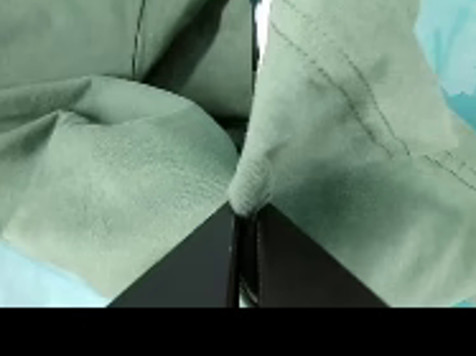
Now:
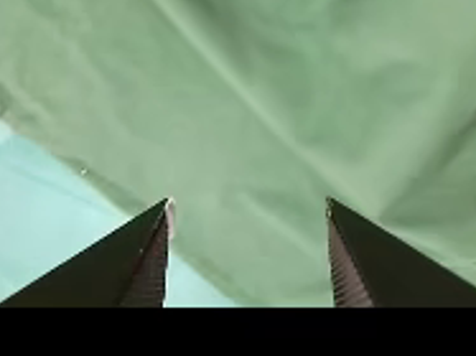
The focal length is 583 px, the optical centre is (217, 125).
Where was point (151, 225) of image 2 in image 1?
on the gripper
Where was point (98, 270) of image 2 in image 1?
on the gripper
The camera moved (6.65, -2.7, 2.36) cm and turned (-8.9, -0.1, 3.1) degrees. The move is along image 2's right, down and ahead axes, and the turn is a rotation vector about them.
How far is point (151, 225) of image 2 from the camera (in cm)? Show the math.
Same point in image 1: it moves with the camera, so can't triangulate
Estimated depth ≈ 14.6 cm
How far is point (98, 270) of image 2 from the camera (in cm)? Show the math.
Same point in image 1: it moves with the camera, so can't triangulate
Estimated depth ≈ 11.9 cm
